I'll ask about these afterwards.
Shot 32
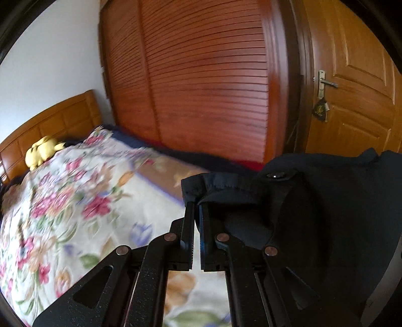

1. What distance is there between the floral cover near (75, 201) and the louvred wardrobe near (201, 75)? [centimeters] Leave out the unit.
74.2
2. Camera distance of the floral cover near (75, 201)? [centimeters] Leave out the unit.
51.7
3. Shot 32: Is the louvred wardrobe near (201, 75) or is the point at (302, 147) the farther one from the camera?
point at (302, 147)
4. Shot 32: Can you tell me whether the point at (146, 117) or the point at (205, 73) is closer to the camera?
point at (205, 73)
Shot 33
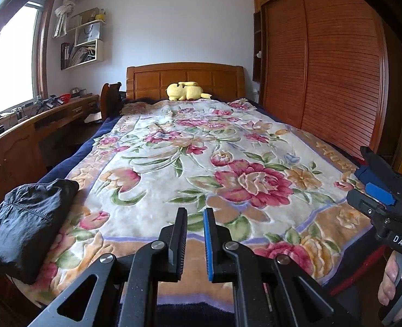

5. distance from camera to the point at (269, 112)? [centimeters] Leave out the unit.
158.6
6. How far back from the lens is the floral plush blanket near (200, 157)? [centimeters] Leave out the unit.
64.7
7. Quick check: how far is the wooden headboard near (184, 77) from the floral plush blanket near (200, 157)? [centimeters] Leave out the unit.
147.6
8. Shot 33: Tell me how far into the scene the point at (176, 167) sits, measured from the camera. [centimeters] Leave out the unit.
58.2
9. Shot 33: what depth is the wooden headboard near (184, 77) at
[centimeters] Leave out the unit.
175.3
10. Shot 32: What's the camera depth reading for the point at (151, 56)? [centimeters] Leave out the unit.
62.2
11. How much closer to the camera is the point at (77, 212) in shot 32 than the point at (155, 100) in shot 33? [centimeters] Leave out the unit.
115.8
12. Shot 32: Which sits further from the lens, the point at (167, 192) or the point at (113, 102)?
point at (113, 102)
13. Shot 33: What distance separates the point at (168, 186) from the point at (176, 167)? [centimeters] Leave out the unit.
11.7
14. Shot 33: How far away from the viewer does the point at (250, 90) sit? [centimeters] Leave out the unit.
198.7
